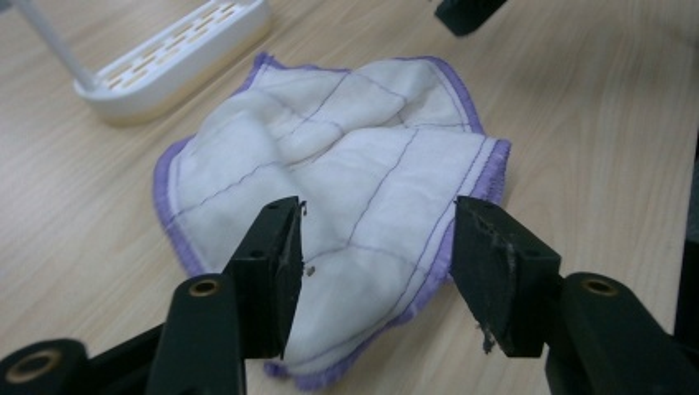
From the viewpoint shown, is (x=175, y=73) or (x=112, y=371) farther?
(x=175, y=73)

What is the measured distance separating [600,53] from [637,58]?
0.075 ft

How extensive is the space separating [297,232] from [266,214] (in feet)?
0.034

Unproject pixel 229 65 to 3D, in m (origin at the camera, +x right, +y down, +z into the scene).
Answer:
(-0.093, -0.104, 0.278)

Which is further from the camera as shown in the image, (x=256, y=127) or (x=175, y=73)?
(x=175, y=73)

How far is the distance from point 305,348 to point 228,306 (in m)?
0.070

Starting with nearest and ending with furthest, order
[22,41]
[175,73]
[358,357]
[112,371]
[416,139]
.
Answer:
[112,371], [358,357], [416,139], [175,73], [22,41]

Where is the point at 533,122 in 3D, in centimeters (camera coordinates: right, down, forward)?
(11.4, -4.7, 22.1)

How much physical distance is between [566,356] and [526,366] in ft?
0.303

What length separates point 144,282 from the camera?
176mm

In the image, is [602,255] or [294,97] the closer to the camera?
[602,255]

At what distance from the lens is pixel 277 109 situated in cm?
20.9

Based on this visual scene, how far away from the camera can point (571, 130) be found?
21.5cm

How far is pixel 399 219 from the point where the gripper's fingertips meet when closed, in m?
0.043

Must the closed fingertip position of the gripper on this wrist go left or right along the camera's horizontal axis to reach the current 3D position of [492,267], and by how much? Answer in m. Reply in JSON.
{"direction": "right", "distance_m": 0.023}

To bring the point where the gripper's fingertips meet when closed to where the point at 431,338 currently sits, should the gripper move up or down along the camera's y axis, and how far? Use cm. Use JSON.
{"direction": "down", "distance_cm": 5.2}

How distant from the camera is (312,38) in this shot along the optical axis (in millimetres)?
293

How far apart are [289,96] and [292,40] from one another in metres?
0.106

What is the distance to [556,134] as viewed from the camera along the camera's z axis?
0.214 m

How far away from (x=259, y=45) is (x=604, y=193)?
26.4 centimetres

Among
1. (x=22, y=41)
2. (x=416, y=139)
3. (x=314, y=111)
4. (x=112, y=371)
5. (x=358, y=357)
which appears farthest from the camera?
(x=22, y=41)

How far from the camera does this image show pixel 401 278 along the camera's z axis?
0.136m

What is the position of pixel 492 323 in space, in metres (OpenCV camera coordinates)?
(0.033, 0.029, 0.081)

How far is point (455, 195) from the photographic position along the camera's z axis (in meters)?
0.160

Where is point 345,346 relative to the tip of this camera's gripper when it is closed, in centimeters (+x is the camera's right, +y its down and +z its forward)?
(-1.1, 4.6, 1.4)

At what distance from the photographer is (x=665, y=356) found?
5.0 centimetres

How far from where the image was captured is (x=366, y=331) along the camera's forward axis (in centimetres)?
12.9
